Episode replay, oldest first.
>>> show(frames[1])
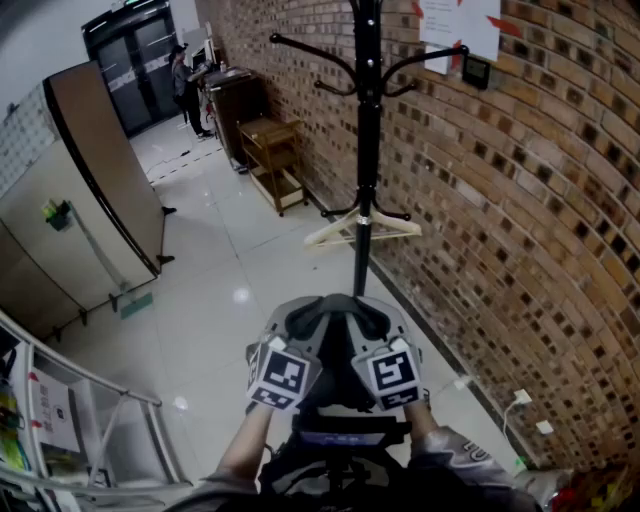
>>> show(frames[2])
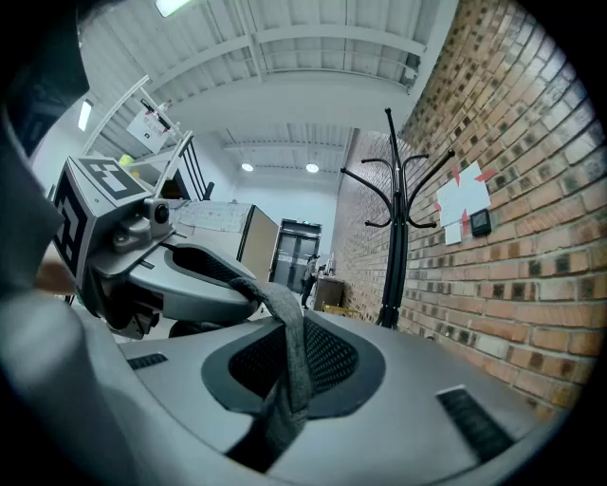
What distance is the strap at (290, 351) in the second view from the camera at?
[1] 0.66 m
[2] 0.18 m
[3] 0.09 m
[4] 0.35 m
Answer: 3
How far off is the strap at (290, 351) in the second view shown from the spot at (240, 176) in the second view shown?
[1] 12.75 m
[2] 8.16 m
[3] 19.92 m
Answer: 2
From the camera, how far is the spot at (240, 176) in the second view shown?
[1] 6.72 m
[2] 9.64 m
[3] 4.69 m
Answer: 1
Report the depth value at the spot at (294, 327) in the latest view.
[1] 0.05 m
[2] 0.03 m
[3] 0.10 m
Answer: 3
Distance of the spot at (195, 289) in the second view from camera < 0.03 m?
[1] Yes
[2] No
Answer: 2
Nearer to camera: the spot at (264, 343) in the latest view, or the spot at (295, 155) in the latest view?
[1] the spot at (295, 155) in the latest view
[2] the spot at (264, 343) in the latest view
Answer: 2
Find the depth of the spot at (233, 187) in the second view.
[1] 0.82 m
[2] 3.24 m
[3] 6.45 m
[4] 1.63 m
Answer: 3
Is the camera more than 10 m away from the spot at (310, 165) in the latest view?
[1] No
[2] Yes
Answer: 1
